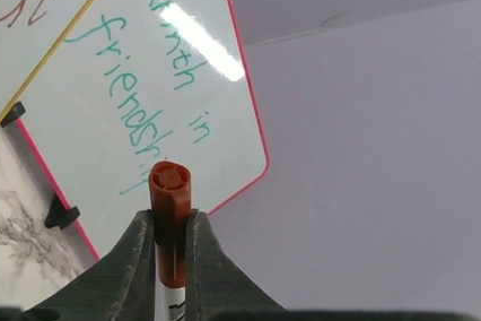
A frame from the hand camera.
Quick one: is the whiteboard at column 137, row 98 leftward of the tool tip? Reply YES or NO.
YES
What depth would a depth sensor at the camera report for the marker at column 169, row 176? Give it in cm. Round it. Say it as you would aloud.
fourteen centimetres
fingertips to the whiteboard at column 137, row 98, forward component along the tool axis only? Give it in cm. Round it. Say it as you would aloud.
thirty-five centimetres
